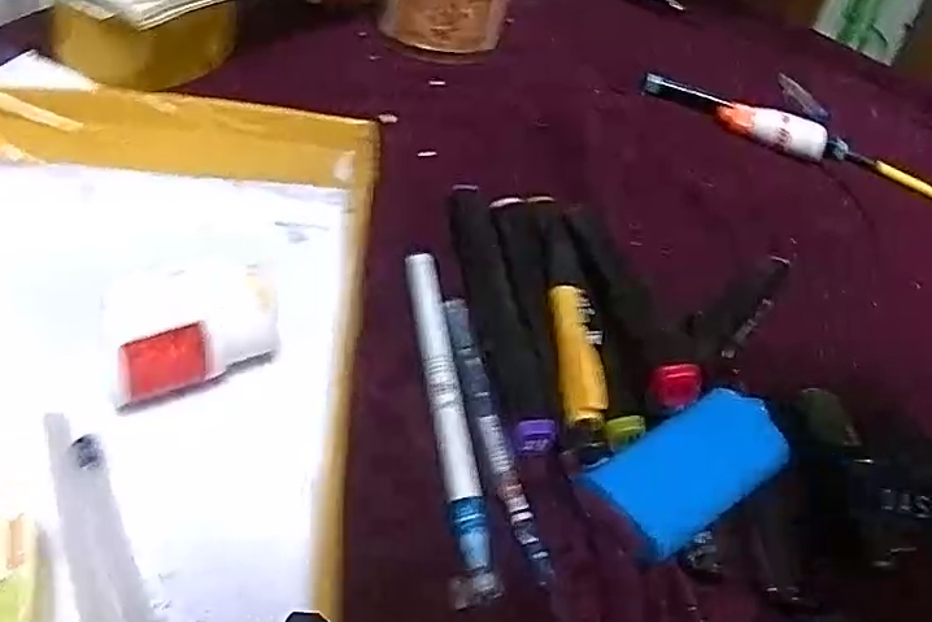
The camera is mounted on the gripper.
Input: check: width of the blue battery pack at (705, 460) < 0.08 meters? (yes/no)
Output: yes
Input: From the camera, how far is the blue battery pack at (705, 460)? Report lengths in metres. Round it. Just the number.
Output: 0.24
